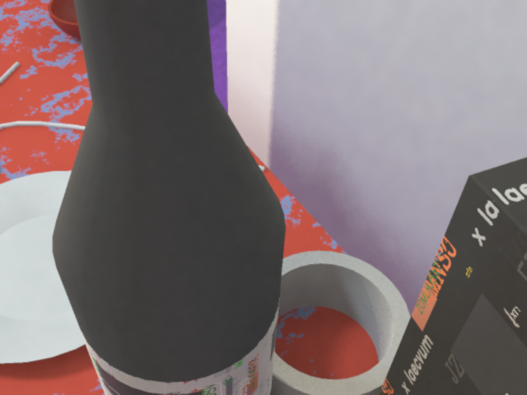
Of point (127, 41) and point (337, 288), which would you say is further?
point (337, 288)

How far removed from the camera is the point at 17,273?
0.391 m

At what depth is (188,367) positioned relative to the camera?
0.597 ft

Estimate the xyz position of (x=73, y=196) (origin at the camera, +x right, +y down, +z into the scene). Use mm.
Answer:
(-54, 0, 160)

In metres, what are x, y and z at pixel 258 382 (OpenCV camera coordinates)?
(-0.002, 0.073, 0.223)

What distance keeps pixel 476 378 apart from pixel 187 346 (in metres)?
0.113

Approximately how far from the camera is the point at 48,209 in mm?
430

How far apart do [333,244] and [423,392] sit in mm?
177

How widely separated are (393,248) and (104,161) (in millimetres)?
776

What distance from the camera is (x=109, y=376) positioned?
0.658 feet

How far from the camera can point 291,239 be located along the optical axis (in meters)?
0.425

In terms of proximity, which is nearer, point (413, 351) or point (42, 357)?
point (413, 351)

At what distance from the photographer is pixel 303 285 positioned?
14.41 inches

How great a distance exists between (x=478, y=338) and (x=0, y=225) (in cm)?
34.5

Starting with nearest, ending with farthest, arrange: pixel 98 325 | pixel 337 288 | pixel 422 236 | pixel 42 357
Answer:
pixel 98 325 → pixel 42 357 → pixel 337 288 → pixel 422 236

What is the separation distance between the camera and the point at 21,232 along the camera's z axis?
1.367 ft

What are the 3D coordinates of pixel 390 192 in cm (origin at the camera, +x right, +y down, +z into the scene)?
(18.5, -0.8, 82.7)

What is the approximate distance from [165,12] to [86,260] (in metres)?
0.076

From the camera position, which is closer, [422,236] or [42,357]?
[42,357]

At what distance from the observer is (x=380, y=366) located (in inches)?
12.00

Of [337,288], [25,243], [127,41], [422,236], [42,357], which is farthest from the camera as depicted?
[422,236]

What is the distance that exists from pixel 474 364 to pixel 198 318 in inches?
4.40

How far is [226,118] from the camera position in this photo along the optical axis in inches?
6.20
